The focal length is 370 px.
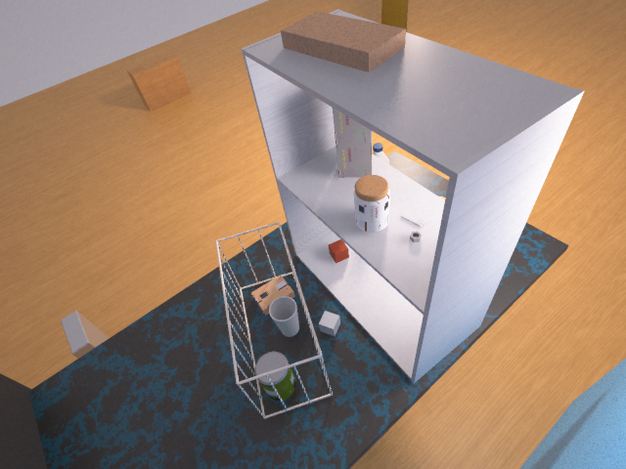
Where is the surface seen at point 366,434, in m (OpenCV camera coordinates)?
(0.113, 0.424, 0.790)

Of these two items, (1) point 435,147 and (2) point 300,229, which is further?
(2) point 300,229

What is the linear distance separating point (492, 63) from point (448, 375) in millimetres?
1321

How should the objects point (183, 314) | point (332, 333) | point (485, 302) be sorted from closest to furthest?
point (485, 302)
point (332, 333)
point (183, 314)

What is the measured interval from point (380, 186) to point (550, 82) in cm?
29.4

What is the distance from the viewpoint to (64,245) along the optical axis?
7.623ft

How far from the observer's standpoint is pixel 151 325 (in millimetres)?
1035

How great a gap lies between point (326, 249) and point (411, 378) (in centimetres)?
43.6

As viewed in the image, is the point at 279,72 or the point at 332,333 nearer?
the point at 279,72

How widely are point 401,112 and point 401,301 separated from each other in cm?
61.0

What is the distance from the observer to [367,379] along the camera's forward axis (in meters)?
0.864

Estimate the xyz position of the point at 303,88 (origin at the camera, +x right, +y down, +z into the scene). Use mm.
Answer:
(-14, -221, 564)

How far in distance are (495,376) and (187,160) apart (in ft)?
7.770

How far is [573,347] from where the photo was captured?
5.022ft

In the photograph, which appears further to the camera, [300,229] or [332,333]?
[300,229]

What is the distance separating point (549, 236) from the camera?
3.478 ft

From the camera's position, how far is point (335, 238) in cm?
114.4

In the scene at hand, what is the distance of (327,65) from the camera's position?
1.934 ft

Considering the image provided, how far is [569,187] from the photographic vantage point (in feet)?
6.916

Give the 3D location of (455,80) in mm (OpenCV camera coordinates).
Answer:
(195, -211, 511)

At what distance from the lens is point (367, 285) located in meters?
1.020

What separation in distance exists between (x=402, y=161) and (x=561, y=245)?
57.1 cm

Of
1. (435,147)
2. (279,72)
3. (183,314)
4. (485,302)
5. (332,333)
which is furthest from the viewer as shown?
(183,314)
